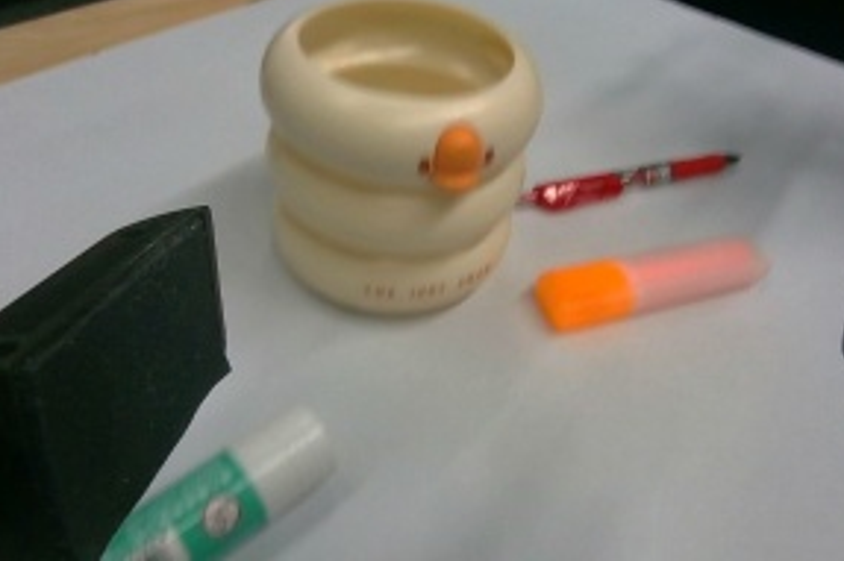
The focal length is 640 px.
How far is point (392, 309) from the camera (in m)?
0.251
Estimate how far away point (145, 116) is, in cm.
33.6
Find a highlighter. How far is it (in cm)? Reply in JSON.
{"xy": [592, 292], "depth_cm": 26.7}
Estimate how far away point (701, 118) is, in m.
0.421
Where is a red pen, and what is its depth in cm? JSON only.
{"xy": [563, 195], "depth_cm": 32.6}
